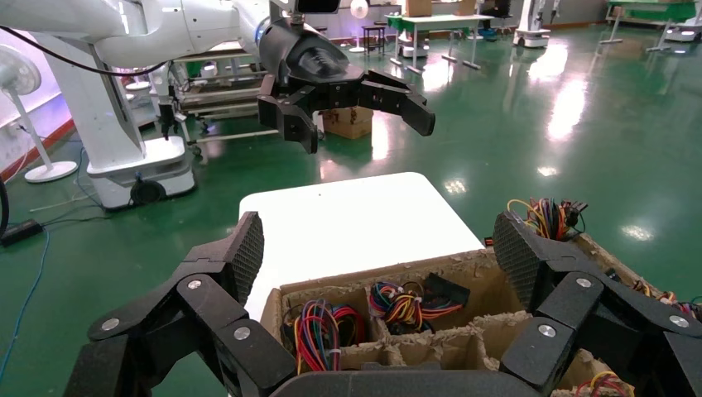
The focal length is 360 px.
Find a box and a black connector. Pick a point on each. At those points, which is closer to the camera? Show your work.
Box: pixel (349, 120), depth ≈ 298.2 cm
Black connector: pixel (439, 289), depth ≈ 41.6 cm
Comparison: 41.6 < 298.2
Answer: black connector
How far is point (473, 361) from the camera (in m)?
0.370
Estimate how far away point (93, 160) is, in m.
2.009
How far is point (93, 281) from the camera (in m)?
1.774
